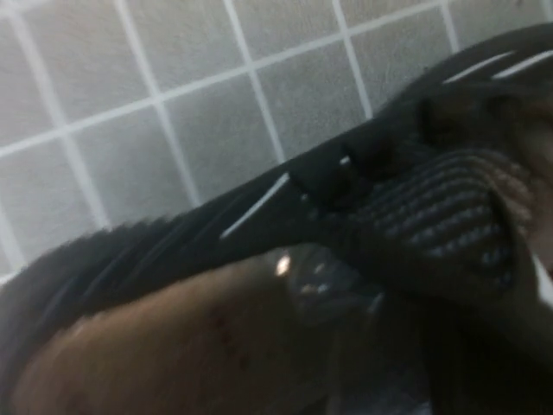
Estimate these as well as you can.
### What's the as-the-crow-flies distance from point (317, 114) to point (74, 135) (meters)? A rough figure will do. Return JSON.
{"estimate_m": 0.10}

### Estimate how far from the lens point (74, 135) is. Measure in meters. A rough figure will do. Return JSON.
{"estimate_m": 0.21}

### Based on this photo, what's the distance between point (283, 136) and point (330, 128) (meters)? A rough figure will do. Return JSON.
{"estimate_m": 0.02}

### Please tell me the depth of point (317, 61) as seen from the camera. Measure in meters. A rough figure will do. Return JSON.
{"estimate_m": 0.20}

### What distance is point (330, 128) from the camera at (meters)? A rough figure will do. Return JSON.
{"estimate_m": 0.21}

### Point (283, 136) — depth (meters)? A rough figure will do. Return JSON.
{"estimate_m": 0.21}

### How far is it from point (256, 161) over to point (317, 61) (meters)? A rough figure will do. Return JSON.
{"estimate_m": 0.05}

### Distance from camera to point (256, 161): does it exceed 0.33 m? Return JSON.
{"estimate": false}

